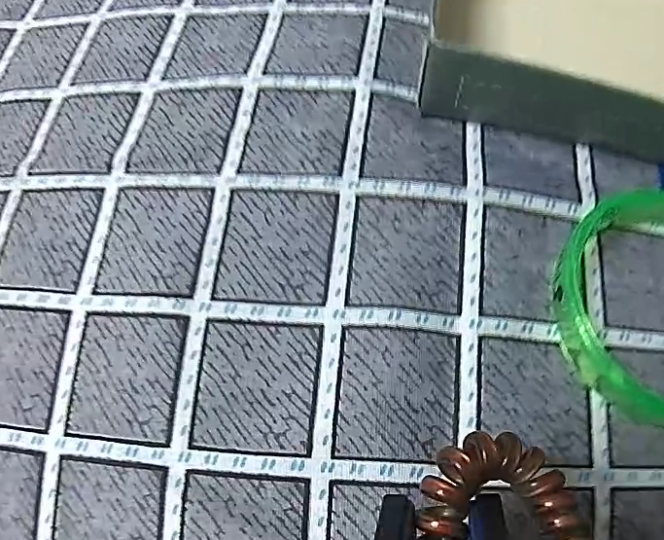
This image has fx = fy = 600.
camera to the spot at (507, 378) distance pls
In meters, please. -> 0.161
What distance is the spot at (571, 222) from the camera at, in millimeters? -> 183
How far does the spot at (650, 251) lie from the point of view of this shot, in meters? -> 0.179
